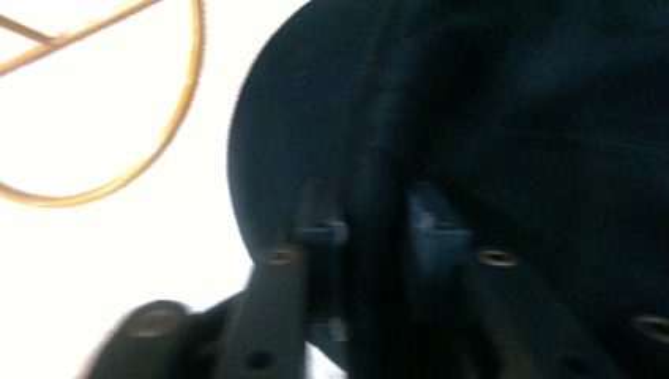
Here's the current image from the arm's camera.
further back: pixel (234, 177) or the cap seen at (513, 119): pixel (234, 177)
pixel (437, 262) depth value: 7.6 centimeters
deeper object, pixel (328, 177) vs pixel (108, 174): pixel (108, 174)
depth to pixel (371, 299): 8.9 centimeters
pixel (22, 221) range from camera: 17.1 centimeters
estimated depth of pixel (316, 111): 13.7 centimeters
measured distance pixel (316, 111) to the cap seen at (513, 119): 7.4 centimeters
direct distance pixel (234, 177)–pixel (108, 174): 6.7 centimeters
